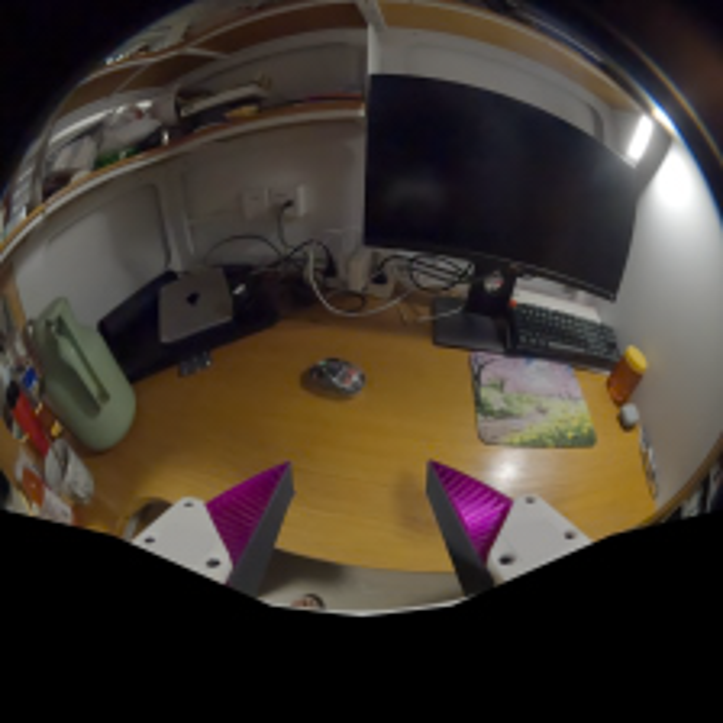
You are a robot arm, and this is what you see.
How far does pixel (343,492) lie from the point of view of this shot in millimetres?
341mm
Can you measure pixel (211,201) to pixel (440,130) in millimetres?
691mm
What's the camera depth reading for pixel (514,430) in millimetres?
404mm
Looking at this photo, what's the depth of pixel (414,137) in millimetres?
326mm
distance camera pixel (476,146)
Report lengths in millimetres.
313mm
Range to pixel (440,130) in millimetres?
309mm
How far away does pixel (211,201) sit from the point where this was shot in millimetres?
664mm
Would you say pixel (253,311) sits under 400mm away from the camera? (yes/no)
No
